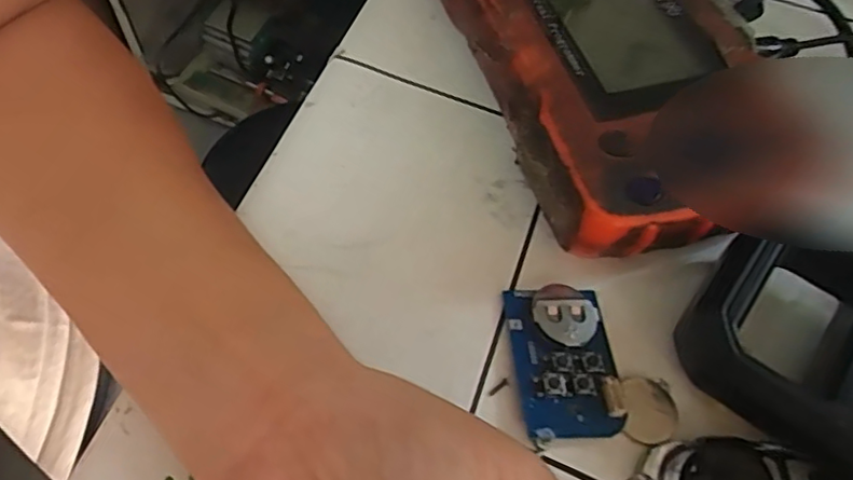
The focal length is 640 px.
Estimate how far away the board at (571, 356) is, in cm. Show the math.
Edges: (551, 285), (580, 438)
Actual size ≈ 5.0 cm
Size in pixels = √((580 − 551)² + (438 − 285)²) = 156 px
Distance = focal length × actual size / size in pixels = 640 × 5.0 / 156 = 20.5 cm
